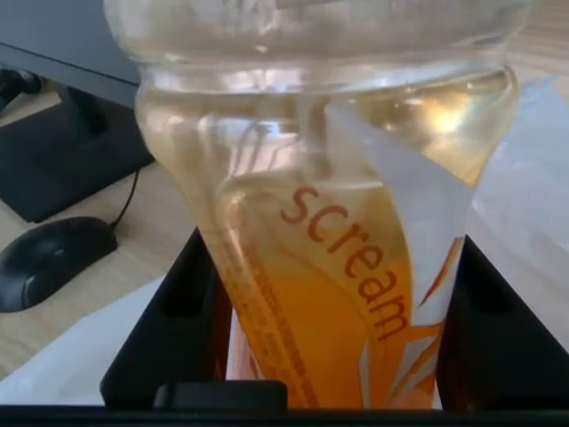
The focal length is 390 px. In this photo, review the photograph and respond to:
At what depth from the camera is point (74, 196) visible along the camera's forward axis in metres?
0.342

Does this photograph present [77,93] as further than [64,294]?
Yes

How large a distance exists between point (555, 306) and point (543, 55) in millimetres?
212

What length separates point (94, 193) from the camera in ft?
1.160

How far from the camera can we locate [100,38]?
0.802 ft

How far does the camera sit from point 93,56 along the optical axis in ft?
0.839

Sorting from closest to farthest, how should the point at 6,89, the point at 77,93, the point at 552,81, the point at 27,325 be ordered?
the point at 27,325
the point at 552,81
the point at 77,93
the point at 6,89

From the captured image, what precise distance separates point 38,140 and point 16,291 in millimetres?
244

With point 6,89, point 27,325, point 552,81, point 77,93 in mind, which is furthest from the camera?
point 6,89

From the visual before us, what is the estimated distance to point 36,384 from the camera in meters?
0.213

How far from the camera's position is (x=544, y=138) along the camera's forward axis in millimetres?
306

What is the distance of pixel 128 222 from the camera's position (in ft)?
1.043

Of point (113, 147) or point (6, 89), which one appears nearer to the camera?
point (113, 147)

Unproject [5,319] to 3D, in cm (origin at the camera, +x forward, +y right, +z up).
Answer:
(25.2, -17.9, -6.8)

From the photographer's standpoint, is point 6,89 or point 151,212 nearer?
point 151,212

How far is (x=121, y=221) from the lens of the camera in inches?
12.59

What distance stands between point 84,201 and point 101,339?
0.525ft

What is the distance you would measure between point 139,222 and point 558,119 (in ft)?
1.175

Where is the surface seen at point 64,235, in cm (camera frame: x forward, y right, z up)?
(27.2, -15.2, -1.5)

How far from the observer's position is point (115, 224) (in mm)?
315

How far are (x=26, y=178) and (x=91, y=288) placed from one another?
0.178 metres

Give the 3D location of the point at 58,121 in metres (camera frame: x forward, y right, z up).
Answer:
(0.464, -0.267, 0.109)

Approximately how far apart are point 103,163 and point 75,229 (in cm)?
12.1
